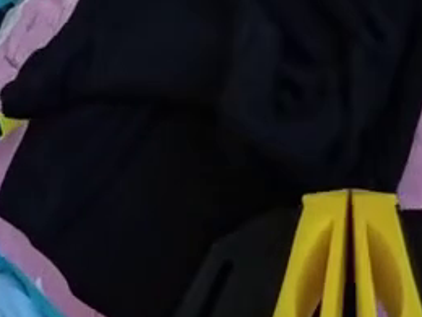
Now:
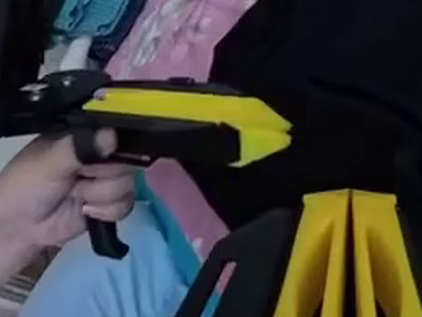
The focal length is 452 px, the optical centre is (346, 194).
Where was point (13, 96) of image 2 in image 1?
moved
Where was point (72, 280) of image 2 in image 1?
out of view
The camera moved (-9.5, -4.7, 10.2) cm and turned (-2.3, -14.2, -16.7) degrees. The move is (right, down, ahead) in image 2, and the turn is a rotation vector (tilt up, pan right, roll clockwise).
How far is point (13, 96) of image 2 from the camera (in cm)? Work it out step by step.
In image 1: it moved, so can't triangulate
Depth: about 22.0 cm
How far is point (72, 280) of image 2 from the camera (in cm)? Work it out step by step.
In image 1: out of view, so can't triangulate
Depth: about 42.5 cm
